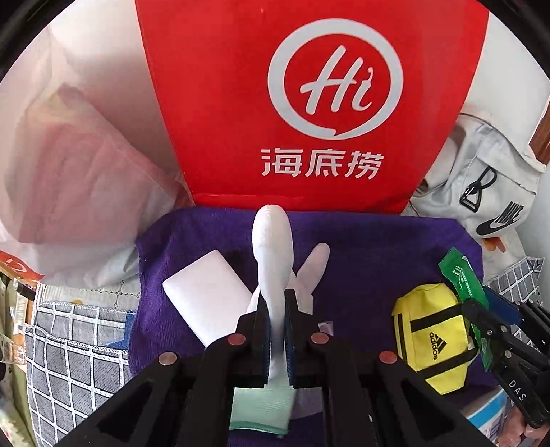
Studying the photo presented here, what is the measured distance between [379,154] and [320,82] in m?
0.076

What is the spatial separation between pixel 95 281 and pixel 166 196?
4.29 inches

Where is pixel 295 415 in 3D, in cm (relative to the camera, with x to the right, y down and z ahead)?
(1.6, 14.9, 12.4)

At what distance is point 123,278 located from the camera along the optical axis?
0.169 m

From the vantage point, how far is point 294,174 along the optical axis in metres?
0.170

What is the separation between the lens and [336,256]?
20.8cm

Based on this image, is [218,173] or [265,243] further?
[218,173]

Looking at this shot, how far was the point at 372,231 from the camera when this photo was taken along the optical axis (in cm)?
20.7

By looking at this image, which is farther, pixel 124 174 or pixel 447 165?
pixel 447 165

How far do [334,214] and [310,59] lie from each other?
0.455ft

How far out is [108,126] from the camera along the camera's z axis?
5.23 inches

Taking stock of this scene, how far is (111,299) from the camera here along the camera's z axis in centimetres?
17.1

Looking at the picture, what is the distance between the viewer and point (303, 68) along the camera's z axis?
0.330 feet

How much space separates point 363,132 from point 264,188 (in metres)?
0.091

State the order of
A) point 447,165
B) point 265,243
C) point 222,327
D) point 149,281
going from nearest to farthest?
point 265,243
point 222,327
point 149,281
point 447,165

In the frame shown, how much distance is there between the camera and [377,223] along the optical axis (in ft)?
0.672

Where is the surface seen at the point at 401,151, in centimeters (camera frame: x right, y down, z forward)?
(10.0, -5.9, 14.9)

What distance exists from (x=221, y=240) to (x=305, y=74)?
0.495ft

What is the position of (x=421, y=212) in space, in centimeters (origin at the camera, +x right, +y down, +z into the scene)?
(19.5, -1.8, 24.9)

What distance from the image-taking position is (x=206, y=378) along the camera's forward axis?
0.052m

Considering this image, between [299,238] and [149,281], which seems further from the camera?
[299,238]

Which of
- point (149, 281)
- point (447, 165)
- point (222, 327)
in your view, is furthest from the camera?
point (447, 165)

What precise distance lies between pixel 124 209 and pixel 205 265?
0.082m
